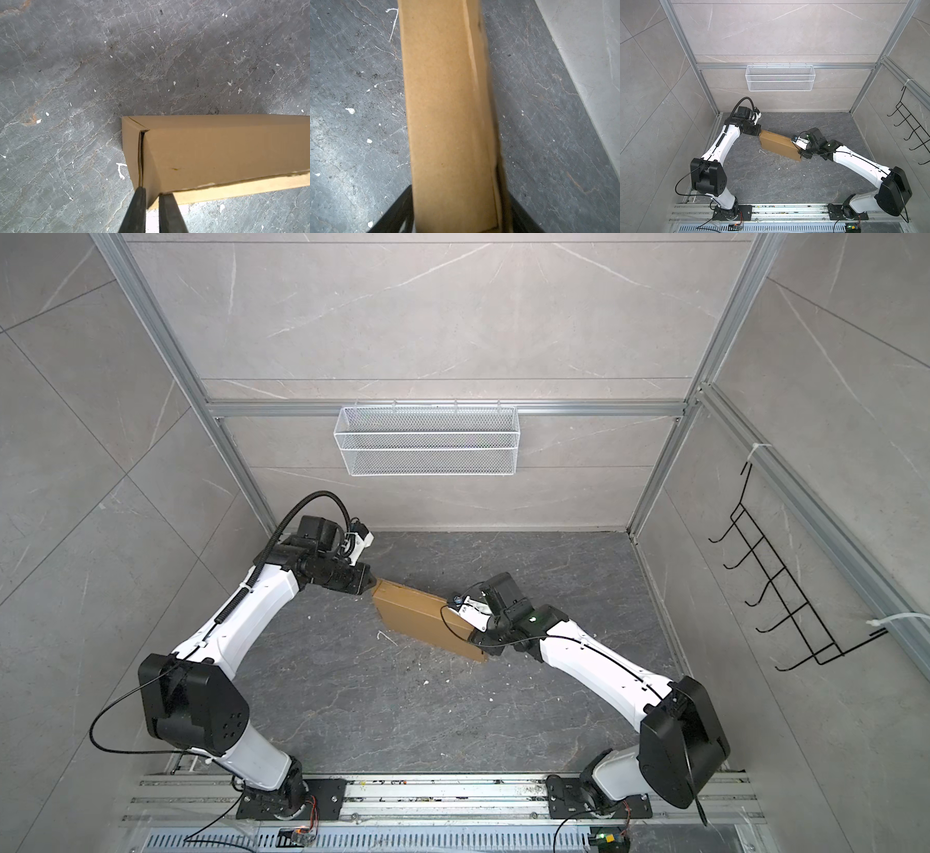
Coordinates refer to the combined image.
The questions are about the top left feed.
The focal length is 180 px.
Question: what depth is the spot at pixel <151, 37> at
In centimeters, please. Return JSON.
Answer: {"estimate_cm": 29.4}

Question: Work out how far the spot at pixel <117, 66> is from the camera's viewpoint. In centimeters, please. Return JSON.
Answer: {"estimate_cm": 27.9}

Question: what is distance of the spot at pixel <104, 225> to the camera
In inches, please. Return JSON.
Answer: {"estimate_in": 10.7}

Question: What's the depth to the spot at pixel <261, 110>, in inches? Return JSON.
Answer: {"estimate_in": 13.7}

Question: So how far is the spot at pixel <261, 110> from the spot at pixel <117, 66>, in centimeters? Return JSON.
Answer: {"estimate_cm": 28.5}

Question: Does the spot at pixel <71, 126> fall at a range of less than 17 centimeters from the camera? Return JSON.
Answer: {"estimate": false}

